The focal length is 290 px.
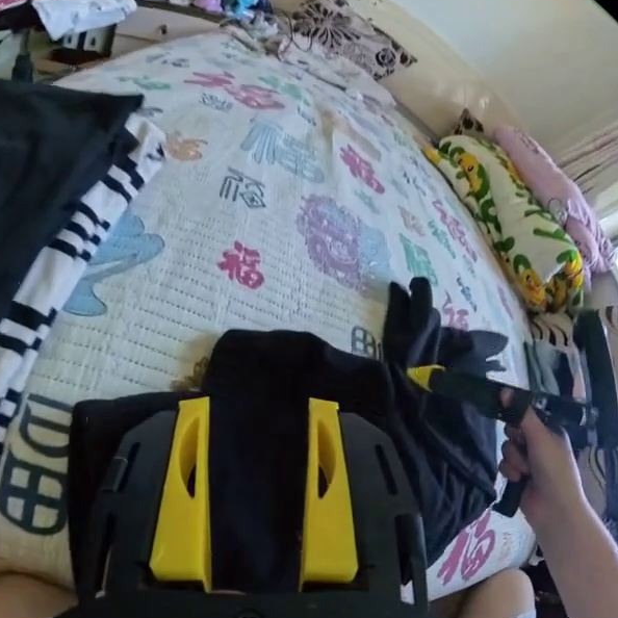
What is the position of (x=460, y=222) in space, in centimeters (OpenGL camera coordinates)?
(50.1, 30.9, -92.0)

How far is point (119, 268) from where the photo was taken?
199 mm

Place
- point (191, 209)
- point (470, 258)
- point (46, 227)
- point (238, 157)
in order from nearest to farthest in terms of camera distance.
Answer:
point (46, 227) → point (191, 209) → point (238, 157) → point (470, 258)

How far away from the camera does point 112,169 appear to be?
7.41 inches

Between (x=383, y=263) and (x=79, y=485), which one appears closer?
(x=79, y=485)

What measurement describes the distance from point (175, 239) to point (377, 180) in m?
0.489

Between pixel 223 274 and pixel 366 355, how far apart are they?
0.552 feet

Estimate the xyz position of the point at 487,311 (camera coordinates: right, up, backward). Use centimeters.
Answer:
(43.4, 1.8, -65.9)

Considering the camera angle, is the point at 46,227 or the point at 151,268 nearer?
the point at 46,227

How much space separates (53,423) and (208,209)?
23.7 cm

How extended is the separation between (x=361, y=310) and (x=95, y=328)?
0.269 metres

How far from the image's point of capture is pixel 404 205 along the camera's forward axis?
61.8 cm

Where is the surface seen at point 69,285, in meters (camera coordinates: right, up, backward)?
(-0.160, 0.027, -0.159)

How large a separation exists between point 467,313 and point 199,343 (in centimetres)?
52.5

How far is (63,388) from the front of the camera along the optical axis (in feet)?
0.435

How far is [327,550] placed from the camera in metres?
0.053

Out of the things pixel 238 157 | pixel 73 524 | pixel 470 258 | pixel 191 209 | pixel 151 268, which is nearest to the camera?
pixel 73 524

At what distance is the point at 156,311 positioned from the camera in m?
0.199

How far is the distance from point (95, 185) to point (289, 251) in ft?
0.646

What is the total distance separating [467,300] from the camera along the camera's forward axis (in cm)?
58.7

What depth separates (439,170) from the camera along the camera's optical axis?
1172 millimetres

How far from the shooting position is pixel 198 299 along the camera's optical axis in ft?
0.740

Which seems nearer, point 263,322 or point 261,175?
point 263,322
